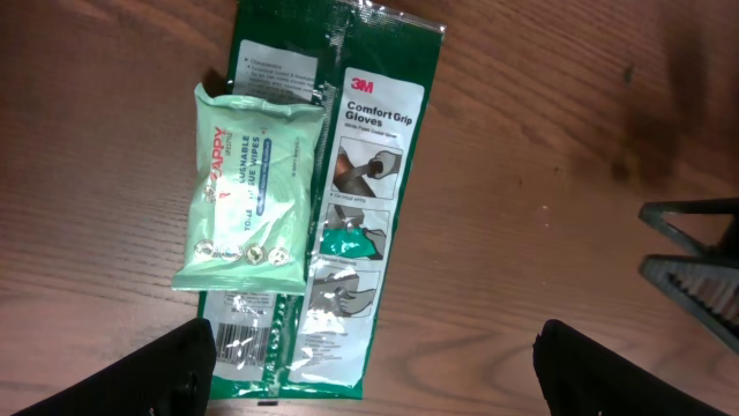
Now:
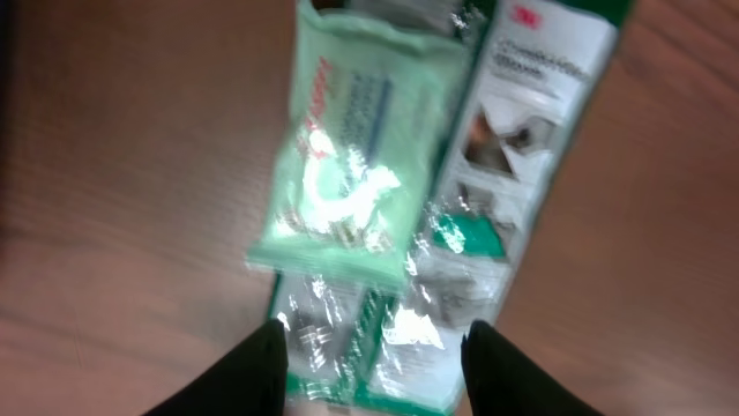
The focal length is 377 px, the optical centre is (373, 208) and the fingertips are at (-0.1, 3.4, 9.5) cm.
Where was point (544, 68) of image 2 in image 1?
[381, 118]
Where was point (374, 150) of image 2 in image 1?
[264, 189]
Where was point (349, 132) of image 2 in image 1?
[244, 177]
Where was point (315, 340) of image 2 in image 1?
[239, 345]
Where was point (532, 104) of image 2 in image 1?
[378, 143]
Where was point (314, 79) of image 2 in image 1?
[213, 142]
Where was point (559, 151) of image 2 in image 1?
[402, 173]
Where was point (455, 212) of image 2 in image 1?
[335, 226]
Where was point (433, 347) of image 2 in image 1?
[337, 333]
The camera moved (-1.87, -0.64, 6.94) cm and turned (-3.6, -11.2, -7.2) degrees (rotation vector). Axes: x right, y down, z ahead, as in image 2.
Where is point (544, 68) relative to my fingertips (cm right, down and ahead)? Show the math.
In image 1: (381, 118)
Lens distortion: small
Corrected for the turn = (381, 118) rotated by (3.6, 11.2, 7.2) degrees = (470, 96)
Parallax in x = 470 - 544 = -74 px
Pixels from centre = 470 - 373 = 97 px
Depth = (focal length × move right - pixels from centre × move ahead) / parallax = (377 × (-1.87) - 97 × 6.94) / (-74) = (-704.99 - 673.18) / (-74) = -1378.17 / (-74) = 18.6 cm
Right of the camera = (x - centre x) × depth / focal length = (544 - 373) × 18.6 / 377 = 8.4 cm
Down from the camera = (y - centre y) × depth / focal length = (68 - 208) × 18.6 / 377 = -6.9 cm
From the fingertips = (right, down, depth) - fingertips = (8.4, -6.9, 18.6) - (-0.1, 3.4, 9.5) = (8.5, -10.3, 9.1) cm
Between the fingers? no
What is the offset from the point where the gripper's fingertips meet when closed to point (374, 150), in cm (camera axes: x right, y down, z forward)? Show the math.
In image 1: (264, 189)
Lens distortion: small
Corrected for the turn = (264, 189) rotated by (3.6, 11.2, 7.2) degrees = (345, 158)
Parallax in x = 345 - 374 = -29 px
Pixels from centre = 345 - 373 = -28 px
Depth = (focal length × move right - pixels from centre × move ahead) / parallax = (377 × (-1.87) - (-28) × 6.94) / (-29) = (-704.99 - (-194.32)) / (-29) = -510.67 / (-29) = 17.6 cm
Right of the camera = (x - centre x) × depth / focal length = (374 - 373) × 17.6 / 377 = 0.0 cm
Down from the camera = (y - centre y) × depth / focal length = (150 - 208) × 17.6 / 377 = -2.7 cm
From the fingertips = (right, down, depth) - fingertips = (0.0, -2.7, 17.6) - (-0.1, 3.4, 9.5) = (0.1, -6.1, 8.1) cm
Between the fingers? no
